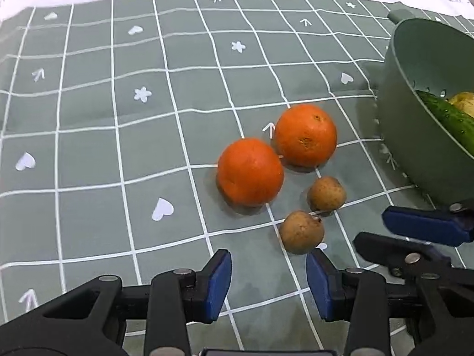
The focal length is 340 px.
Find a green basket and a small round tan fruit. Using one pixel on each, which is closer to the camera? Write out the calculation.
Green basket: pixel (430, 56), depth ≈ 31.2 cm
Small round tan fruit: pixel (301, 230), depth ≈ 20.3 cm
Comparison: 20.3 < 31.2
Answer: small round tan fruit
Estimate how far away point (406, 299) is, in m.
0.093
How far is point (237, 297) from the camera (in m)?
0.194
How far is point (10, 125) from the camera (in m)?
0.205
